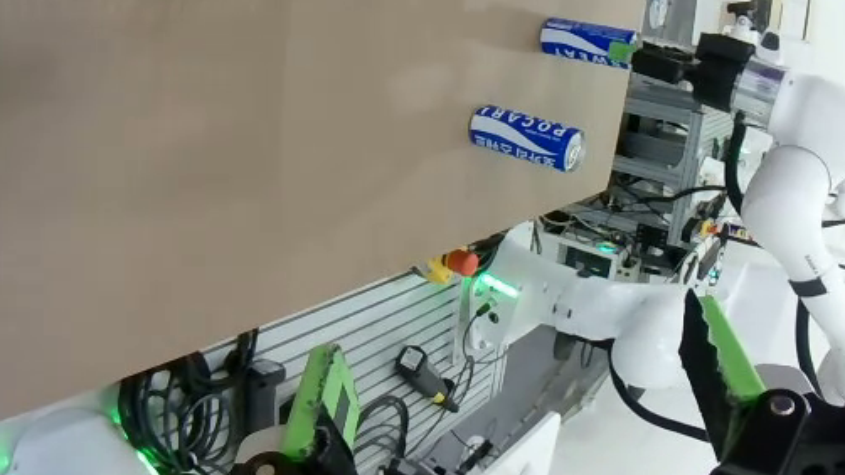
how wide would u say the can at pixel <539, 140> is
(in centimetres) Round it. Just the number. 5
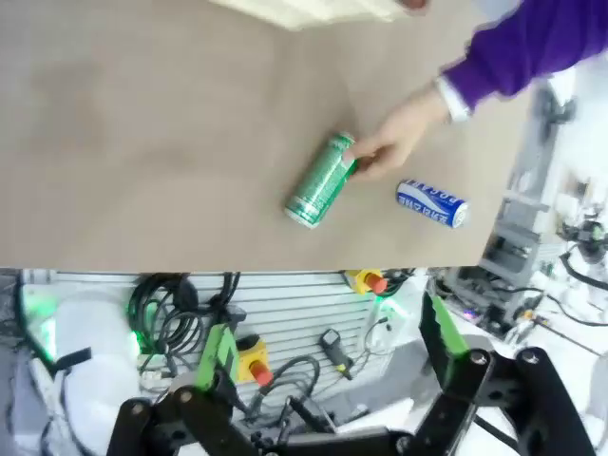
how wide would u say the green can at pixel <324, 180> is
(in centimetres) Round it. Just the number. 5
